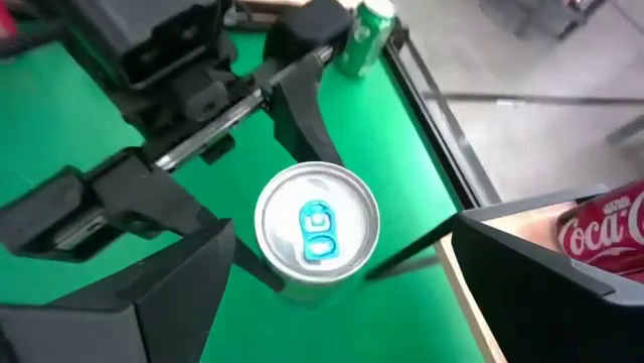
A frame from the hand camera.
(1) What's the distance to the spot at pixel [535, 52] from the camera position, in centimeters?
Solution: 270.1 cm
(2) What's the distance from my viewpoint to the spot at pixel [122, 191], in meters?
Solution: 0.131 m
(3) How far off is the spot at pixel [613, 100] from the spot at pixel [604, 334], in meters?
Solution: 3.615 m
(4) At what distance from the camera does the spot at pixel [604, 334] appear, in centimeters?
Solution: 5.9 cm
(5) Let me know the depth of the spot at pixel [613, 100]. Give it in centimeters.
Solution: 269.2 cm
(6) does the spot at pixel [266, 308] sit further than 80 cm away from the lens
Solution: no
